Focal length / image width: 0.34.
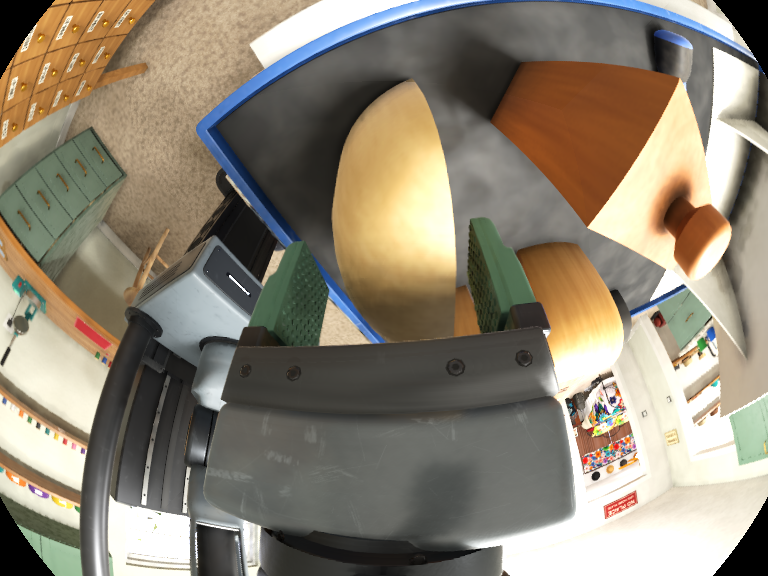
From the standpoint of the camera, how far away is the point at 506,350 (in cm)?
6.0

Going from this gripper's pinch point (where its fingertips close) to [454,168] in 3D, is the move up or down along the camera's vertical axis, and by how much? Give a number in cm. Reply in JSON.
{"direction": "up", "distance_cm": 6.7}

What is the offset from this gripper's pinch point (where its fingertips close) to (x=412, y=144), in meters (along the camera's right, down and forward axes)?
(0.005, -0.027, -0.061)

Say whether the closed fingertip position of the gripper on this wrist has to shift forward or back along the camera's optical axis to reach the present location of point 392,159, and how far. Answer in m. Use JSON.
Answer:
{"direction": "back", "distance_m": 0.057}

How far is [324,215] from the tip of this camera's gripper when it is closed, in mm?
86

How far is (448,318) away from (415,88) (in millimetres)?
101

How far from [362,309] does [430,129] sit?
7.3cm

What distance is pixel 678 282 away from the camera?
268 mm

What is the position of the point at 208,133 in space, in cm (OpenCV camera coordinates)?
(-11.3, -9.9, 12.2)

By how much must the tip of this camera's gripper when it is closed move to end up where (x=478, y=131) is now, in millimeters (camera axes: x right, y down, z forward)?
(58, -87, 13)

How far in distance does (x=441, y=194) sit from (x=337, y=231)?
51 mm

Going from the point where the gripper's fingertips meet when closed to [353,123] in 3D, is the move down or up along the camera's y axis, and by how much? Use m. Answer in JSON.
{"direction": "up", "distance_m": 0.086}

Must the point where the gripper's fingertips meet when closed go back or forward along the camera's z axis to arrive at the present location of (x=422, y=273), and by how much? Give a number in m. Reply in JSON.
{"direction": "back", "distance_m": 0.051}

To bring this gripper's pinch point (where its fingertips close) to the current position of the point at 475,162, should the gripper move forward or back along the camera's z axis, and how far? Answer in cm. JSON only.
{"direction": "forward", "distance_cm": 3.0}

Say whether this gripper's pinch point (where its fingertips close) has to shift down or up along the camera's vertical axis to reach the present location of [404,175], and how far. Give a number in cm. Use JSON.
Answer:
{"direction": "up", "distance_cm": 1.7}

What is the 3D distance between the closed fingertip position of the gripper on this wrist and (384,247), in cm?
5.1

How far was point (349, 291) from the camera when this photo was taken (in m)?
0.11

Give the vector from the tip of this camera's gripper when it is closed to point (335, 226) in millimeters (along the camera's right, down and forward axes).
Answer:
(-24, -10, -24)

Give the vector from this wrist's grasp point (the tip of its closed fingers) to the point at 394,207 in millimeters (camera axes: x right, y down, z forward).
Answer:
(0, -8, -57)

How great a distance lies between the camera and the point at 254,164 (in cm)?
15.3
